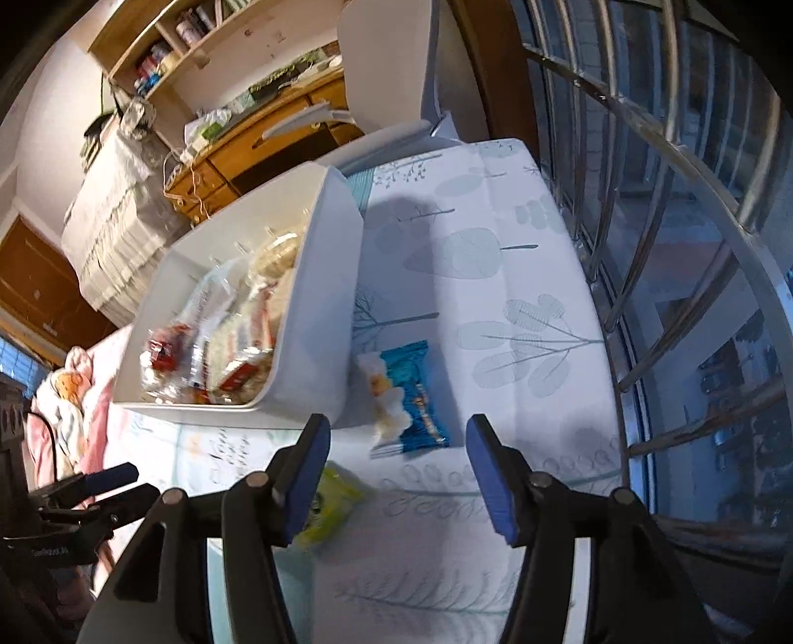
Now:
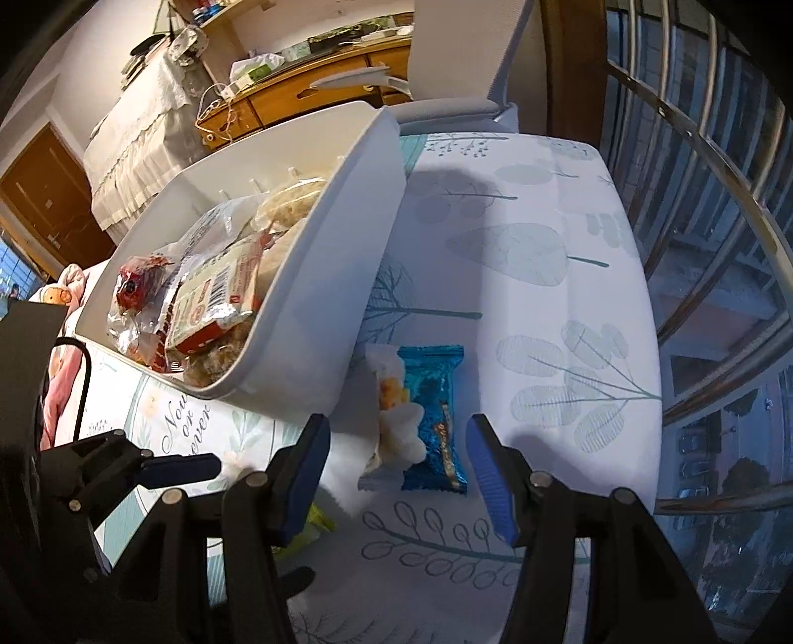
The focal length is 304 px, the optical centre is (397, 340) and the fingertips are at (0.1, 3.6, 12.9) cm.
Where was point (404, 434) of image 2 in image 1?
[393, 410]
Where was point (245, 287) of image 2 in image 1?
[261, 332]
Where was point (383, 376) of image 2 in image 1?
[372, 375]
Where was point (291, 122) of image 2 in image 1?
[258, 191]
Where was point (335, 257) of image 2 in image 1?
[318, 299]
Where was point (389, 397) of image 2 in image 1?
[378, 387]
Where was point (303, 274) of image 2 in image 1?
[301, 313]
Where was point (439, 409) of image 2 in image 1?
[415, 387]
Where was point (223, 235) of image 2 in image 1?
[225, 295]
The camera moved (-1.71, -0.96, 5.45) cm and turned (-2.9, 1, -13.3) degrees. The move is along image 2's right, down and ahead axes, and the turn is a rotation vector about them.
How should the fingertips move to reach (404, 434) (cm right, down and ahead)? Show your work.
Same point in image 1: (393, 410)
Lens distortion: small
Without the rotation = (393, 410) rotated by (2.9, -1, 13.3) degrees = (374, 391)
Parallax in y = 391 - 434 = -43 px
Pixels from centre = 391 - 340 = 51 px
Depth = (focal length * move down - pixels from centre * move ahead) / parallax = (304 * (-0.96) - 51 * 5.45) / (-43) = (-291.84 - 277.95) / (-43) = -569.79 / (-43) = 13.3 cm
Right of the camera ~ 0.3 cm
Down from the camera ~ 4.3 cm
Offset = (right, down, depth) - fingertips = (0.3, 4.3, 13.3) - (0.1, 3.6, 12.9) = (0.2, 0.7, 0.4) cm
Between the fingers? yes
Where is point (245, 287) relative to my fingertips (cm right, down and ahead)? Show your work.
Same point in image 1: (261, 332)
Lens distortion: too large to triangulate
Depth by eye ~ 11.9 cm
Right of the camera ~ -6.6 cm
Down from the camera ~ -2.3 cm
Offset = (right, down, depth) - fingertips = (-6.6, -2.3, 11.9) - (0.1, 3.6, 12.9) = (-6.7, -5.9, -1.0) cm
Between the fingers? no
